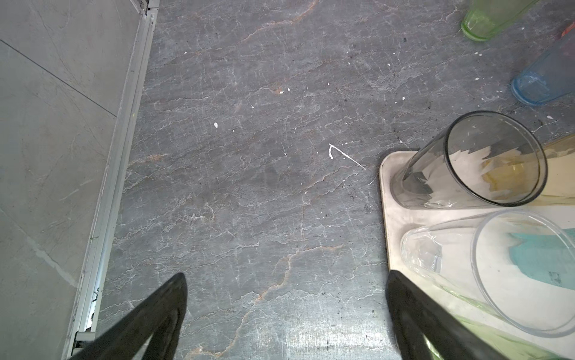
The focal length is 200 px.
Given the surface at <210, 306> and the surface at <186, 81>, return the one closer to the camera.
The surface at <210, 306>.
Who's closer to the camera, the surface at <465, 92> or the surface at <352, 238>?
The surface at <352, 238>.
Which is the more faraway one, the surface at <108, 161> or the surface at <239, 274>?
The surface at <108, 161>.
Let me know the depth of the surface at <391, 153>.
329 millimetres.
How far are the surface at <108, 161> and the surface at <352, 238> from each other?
474 millimetres.
